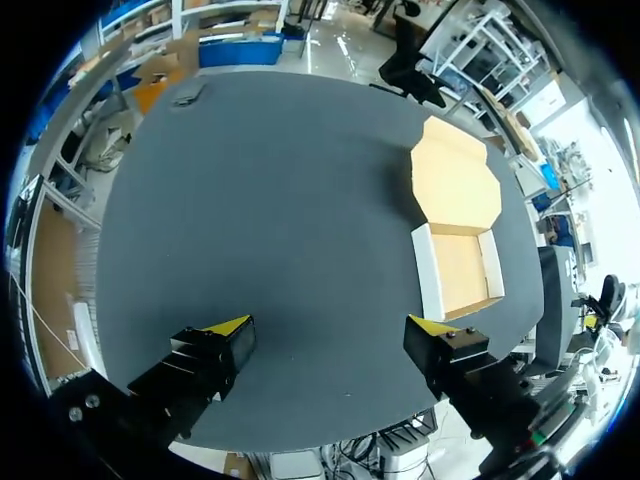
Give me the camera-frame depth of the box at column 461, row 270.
About 33 cm.

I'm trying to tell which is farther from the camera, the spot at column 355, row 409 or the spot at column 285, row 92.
The spot at column 285, row 92.

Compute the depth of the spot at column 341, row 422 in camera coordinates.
About 21 cm.

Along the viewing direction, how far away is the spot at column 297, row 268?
About 26 cm.

